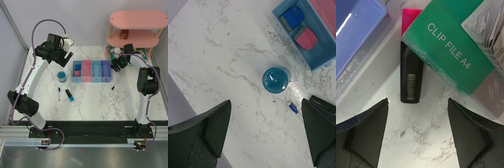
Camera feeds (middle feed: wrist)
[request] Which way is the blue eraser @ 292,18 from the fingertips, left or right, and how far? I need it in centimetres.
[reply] 6.5 centimetres right
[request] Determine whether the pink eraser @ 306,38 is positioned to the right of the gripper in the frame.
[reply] Yes
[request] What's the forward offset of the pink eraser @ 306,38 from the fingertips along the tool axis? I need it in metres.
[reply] 0.222 metres
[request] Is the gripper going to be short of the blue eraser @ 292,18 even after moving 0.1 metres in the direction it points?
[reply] Yes
